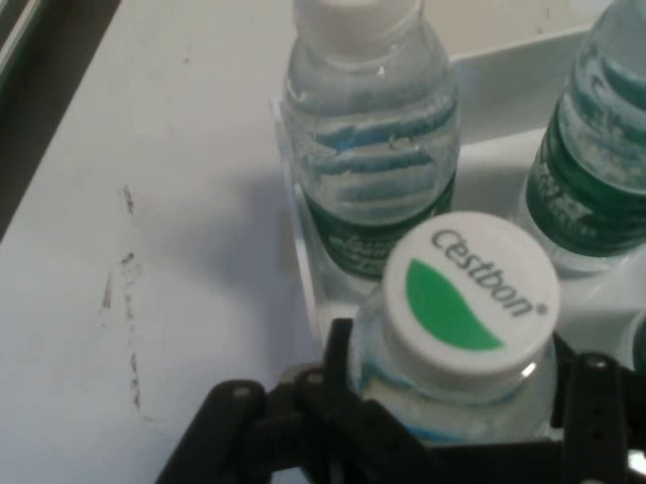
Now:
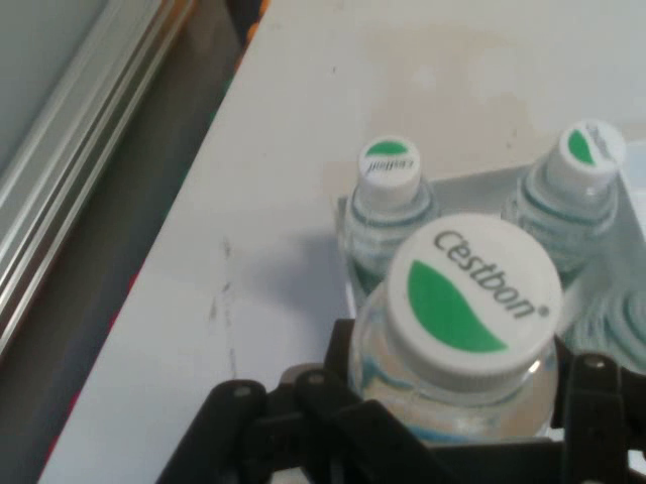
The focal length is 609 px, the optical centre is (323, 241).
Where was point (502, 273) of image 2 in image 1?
moved
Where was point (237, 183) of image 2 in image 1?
[143, 105]
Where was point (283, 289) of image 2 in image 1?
[213, 258]
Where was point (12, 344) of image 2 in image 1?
out of view
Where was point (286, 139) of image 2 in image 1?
[213, 39]
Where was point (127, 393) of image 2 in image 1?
out of view
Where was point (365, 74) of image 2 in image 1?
out of view
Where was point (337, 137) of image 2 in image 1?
[288, 32]
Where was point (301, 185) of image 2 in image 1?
[237, 103]
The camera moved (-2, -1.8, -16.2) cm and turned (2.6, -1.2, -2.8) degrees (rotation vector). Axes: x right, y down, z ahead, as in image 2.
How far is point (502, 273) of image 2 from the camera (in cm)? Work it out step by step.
Same point in image 1: it moved, so can't triangulate
Depth by eye ≈ 12.5 cm
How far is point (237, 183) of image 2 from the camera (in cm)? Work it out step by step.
Same point in image 1: (143, 105)
Lens distortion: small
Without the rotation = (143, 105) rotated by (-2.6, 1.2, 2.8) degrees = (164, 126)
Parallax in x = 164 - 237 = -73 px
Pixels from centre = 164 - 323 = -159 px
Depth = (focal length × move right - pixels from centre × move ahead) / parallax = (609 × (-2) - (-159) × (-16.2)) / (-73) = (-1218 - 2575.8) / (-73) = -3793.8 / (-73) = 52.0 cm
